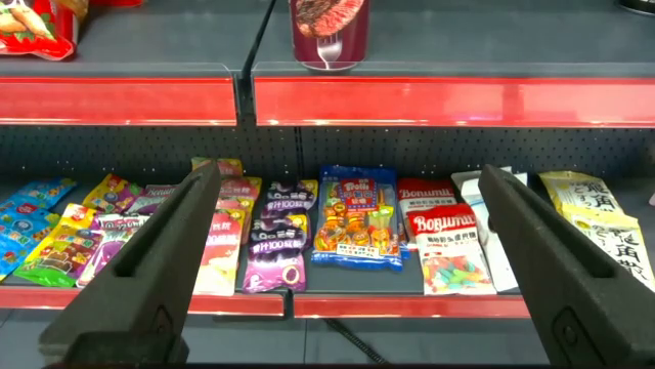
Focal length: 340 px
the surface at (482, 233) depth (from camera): 640 millimeters
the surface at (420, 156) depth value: 761 millimeters
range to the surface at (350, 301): 592 millimeters
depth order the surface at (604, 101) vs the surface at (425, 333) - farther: The surface at (425, 333)
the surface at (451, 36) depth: 333 millimeters
